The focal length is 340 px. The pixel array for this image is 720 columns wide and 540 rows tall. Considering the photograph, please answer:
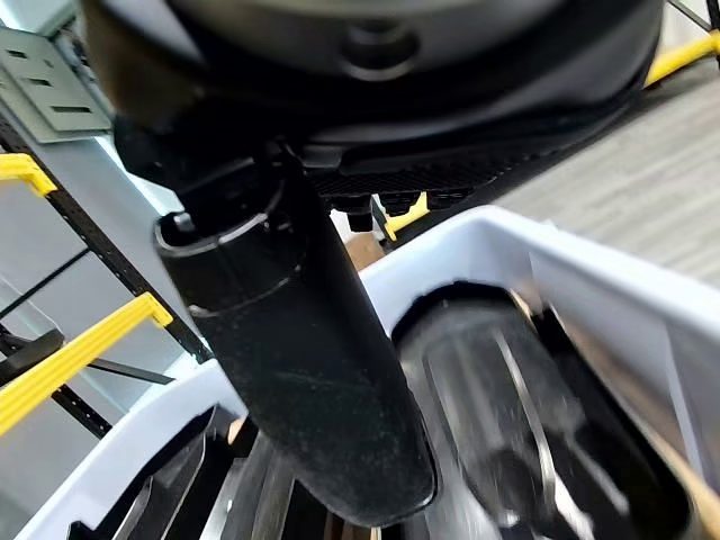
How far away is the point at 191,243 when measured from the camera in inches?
2.52

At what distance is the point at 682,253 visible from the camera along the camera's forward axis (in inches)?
30.27

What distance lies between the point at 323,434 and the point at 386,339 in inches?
1.08

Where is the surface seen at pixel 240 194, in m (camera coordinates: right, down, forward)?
(-0.022, -0.016, 0.062)

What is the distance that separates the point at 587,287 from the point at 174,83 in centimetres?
19.6

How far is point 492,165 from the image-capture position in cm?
6.3

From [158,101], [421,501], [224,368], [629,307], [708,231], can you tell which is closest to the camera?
[158,101]

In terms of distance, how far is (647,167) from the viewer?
1.156m

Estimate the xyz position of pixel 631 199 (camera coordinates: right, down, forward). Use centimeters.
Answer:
(84.8, -25.5, 105.4)

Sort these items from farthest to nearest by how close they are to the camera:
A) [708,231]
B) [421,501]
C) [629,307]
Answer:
[708,231], [629,307], [421,501]

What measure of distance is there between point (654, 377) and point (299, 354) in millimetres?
163

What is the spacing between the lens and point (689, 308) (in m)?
0.123

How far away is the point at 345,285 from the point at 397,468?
55mm

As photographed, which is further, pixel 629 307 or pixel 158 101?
pixel 629 307

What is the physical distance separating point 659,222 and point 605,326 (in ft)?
3.291

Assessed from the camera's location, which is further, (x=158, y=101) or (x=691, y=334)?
(x=691, y=334)

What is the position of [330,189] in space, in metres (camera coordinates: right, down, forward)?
(-0.006, -0.020, 0.072)

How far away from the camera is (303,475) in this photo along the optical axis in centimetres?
8.9

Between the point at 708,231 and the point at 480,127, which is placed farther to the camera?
the point at 708,231

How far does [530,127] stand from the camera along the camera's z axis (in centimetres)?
5.5

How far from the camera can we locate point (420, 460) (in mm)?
96

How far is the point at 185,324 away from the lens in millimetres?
935
